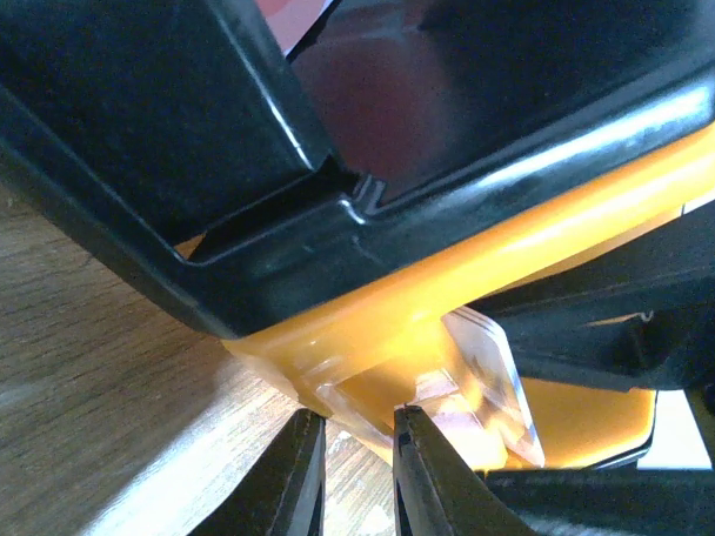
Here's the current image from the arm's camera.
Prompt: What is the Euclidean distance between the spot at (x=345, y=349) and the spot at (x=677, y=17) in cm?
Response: 5.4 cm.

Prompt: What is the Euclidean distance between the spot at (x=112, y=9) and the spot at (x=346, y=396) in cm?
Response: 5.9 cm.

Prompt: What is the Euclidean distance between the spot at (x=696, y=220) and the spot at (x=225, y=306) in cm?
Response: 9.4 cm.

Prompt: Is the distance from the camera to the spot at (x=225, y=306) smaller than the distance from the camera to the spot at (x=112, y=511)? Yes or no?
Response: Yes.

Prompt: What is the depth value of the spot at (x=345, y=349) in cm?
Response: 6.3 cm.

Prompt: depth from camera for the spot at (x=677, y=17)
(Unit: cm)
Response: 4.9 cm.

